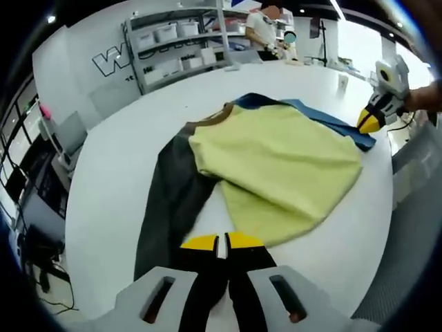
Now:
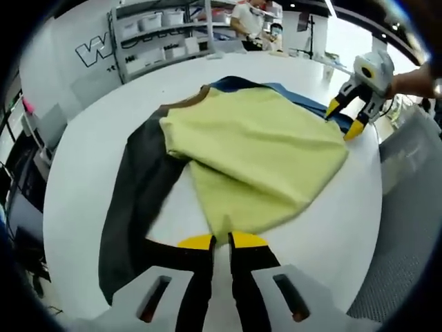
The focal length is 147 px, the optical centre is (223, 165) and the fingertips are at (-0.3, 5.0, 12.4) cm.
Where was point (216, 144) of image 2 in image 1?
[243, 164]
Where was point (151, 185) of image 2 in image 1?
[185, 202]
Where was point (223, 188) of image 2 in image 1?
[252, 207]
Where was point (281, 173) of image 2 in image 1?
[301, 191]
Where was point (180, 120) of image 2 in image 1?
[208, 139]
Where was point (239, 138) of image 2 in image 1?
[263, 158]
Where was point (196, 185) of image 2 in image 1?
[227, 203]
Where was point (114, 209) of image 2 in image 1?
[149, 224]
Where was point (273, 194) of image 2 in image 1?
[293, 210]
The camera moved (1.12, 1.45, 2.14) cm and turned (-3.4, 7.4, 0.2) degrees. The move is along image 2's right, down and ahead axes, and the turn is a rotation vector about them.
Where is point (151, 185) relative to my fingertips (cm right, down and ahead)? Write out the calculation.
In image 1: (185, 202)
Lens distortion: too large to triangulate
Depth ≈ 15.7 cm
Right of the camera ≈ -8.5 cm
Down from the camera ≈ 2.3 cm
Offset = (right, down, depth) − fingertips = (-8.5, 2.3, 15.7) − (-0.3, 5.0, 12.4) = (-8.2, -2.7, 3.3) cm
Between the fingers? no
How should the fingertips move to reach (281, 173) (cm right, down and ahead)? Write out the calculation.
In image 1: (301, 191)
Lens distortion: too large to triangulate
Depth ≈ 16.2 cm
Right of the camera ≈ 6.7 cm
Down from the camera ≈ 0.9 cm
Offset = (right, down, depth) − fingertips = (6.7, 0.9, 16.2) − (-0.3, 5.0, 12.4) = (7.0, -4.1, 3.8) cm
Between the fingers? no
